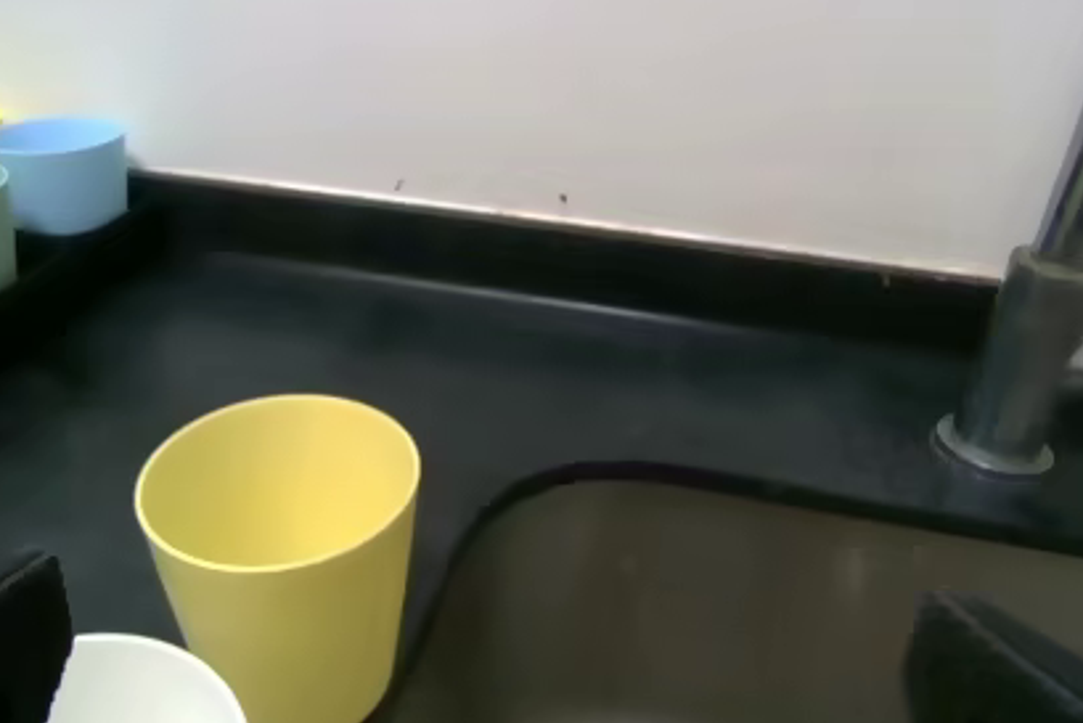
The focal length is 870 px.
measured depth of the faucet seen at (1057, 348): 35.1 cm
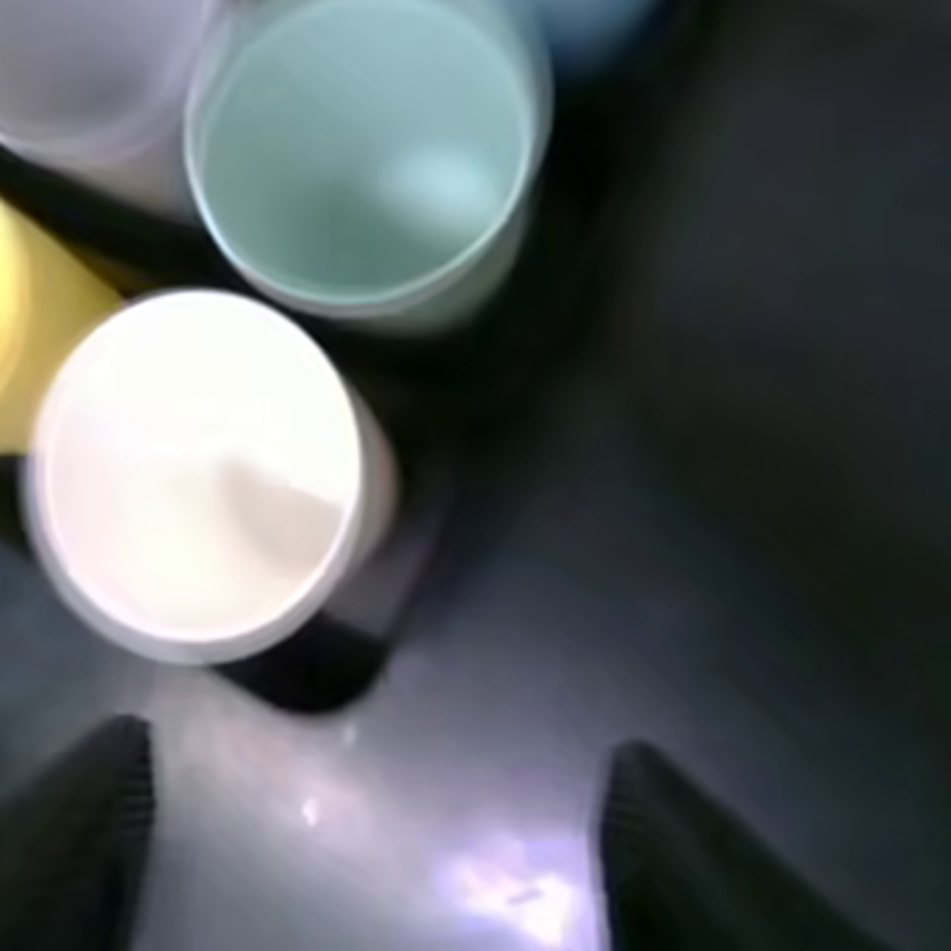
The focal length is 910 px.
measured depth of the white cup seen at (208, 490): 19.6 cm
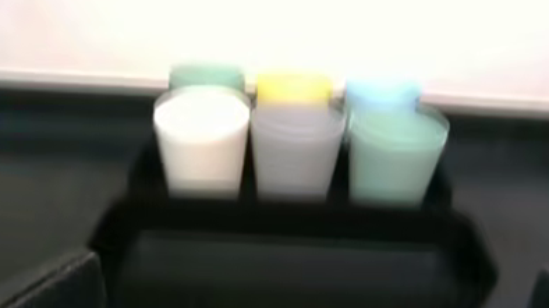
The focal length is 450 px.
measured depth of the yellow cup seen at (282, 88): 42.8 cm
